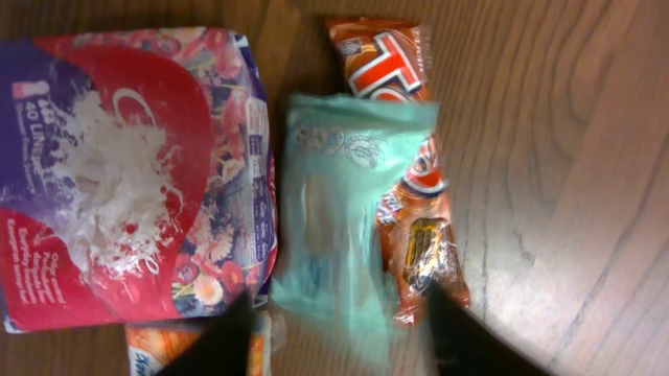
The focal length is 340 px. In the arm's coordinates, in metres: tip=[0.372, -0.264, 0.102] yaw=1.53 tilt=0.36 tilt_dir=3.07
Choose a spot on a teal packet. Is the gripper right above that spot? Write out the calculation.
Teal packet: pixel (350, 209)
Spot straight below the gripper: (330, 245)
Offset right in the picture: about 0.009 m
Offset up in the picture: about 0.018 m
Picture right, in the arm's axes = (cos(yaw), sin(yaw)) = (cos(1.53), sin(1.53)) = (0.041, 0.999)
Picture up, in the arm's axes = (-sin(yaw), cos(yaw)) = (-0.999, 0.041)
Move = offset right * picture right + offset up * picture up = 0.009 * (0.041, 0.999) + 0.018 * (-0.999, 0.041) = (-0.018, 0.010) m
New position = tip + move = (0.372, -0.264) + (-0.018, 0.010) = (0.354, -0.254) m
Distance to move = sqrt((-0.018)^2 + 0.010^2) = 0.021 m
Lined up (within 0.02 m)? 0.021 >= 0.02, so no
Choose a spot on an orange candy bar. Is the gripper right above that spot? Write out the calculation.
Orange candy bar: pixel (389, 63)
Spot straight below the gripper: (330, 245)
Offset right in the picture: about 0.029 m
Offset up in the picture: about 0.092 m
Picture right, in the arm's axes = (cos(yaw), sin(yaw)) = (cos(1.53), sin(1.53)) = (0.041, 0.999)
Picture up, in the arm's axes = (-sin(yaw), cos(yaw)) = (-0.999, 0.041)
Move = offset right * picture right + offset up * picture up = 0.029 * (0.041, 0.999) + 0.092 * (-0.999, 0.041) = (-0.091, 0.033) m
New position = tip + move = (0.372, -0.264) + (-0.091, 0.033) = (0.281, -0.231) m
Distance to move = sqrt((-0.091)^2 + 0.033^2) = 0.097 m
Lined up (within 0.02 m)? 0.097 >= 0.02, so no
